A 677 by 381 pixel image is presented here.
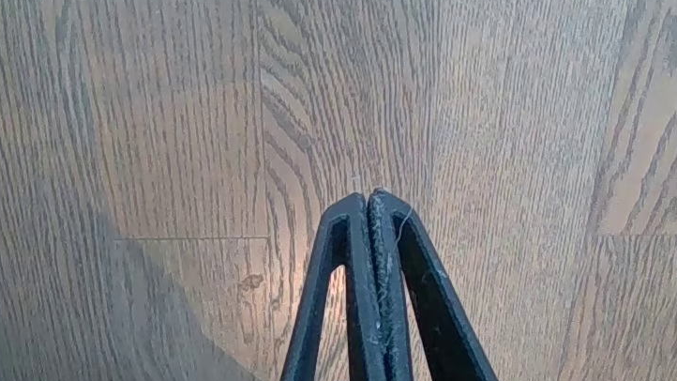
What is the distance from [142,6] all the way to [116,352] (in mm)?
283

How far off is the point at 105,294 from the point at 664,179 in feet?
1.446

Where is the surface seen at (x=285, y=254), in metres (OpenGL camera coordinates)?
(-0.043, -0.051, -0.471)

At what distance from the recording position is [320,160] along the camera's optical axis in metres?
0.446

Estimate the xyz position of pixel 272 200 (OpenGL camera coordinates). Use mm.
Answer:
(-51, -8, -456)

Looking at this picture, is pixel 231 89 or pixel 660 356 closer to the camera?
pixel 231 89

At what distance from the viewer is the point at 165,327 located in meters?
0.493

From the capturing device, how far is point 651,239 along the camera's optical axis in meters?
0.470

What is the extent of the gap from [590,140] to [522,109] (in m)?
0.056

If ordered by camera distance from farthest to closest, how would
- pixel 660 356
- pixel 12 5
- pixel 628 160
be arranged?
1. pixel 660 356
2. pixel 628 160
3. pixel 12 5

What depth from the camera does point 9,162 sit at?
1.458 feet

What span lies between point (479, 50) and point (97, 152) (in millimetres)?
282

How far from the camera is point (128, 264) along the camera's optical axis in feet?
1.551

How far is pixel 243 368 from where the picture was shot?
1.661 ft

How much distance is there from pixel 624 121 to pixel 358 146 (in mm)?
189

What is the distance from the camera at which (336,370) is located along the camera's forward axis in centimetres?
50.8

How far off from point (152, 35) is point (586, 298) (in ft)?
1.260

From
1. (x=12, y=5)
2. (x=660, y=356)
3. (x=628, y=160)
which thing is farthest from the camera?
(x=660, y=356)

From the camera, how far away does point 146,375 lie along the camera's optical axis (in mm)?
509

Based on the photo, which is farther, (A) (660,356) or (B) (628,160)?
(A) (660,356)

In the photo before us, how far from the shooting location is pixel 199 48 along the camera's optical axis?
1.375 feet

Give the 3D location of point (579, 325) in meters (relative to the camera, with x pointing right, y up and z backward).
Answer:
(0.196, -0.111, -0.493)
